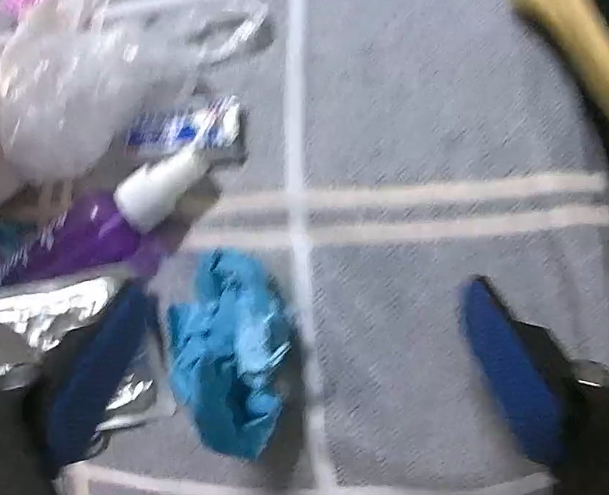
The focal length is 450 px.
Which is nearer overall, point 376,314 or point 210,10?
point 376,314

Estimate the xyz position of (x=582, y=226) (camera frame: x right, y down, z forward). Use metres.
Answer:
(0.117, -0.004, 0.163)

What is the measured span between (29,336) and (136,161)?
0.094m

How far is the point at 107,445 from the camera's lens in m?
0.179

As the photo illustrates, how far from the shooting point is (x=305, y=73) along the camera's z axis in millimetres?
192

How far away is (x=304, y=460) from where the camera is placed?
0.552 feet

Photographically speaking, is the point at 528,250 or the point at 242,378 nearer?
the point at 242,378

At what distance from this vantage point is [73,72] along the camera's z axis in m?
0.159

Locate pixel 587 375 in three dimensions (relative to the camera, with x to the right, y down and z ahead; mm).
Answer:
(54, 27, 71)

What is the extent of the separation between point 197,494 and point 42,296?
10.7 cm

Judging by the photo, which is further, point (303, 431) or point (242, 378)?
point (303, 431)

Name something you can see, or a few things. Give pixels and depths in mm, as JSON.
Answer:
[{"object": "toothpaste tube", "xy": [189, 129], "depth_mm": 187}, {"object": "crumpled blue glove", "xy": [230, 347], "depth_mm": 147}]

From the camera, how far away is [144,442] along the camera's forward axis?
0.178 metres

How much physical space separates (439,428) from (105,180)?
18.4cm

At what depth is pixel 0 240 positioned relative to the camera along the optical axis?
0.604 feet

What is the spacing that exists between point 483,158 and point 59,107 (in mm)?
178

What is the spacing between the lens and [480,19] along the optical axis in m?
0.182

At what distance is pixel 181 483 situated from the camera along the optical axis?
0.567 feet
